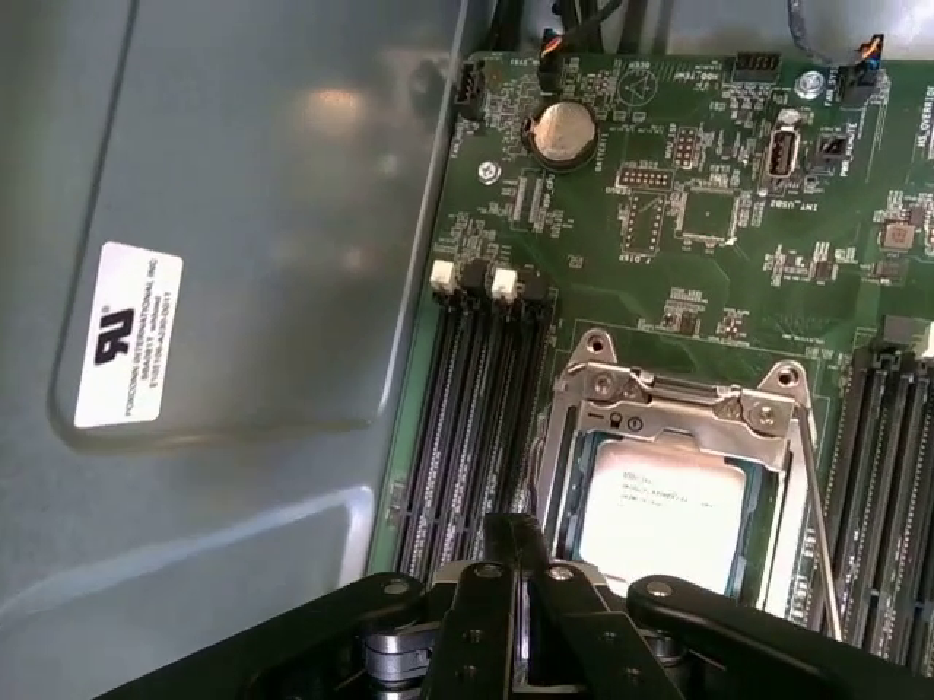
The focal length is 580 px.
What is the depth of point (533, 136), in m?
0.19
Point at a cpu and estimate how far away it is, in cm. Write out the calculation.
Pixel: (664, 509)
Opposite edges: (584, 512), (740, 530)
Apparent size = √((740 − 584)² + (530 − 512)²) = 157 px
Physical size ≈ 4.4 cm
Distance from the camera = focal length × physical size ÷ apparent size = 580 × 4.4 ÷ 157 = 16.3 cm
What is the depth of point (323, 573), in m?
0.18
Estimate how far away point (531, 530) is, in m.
0.14
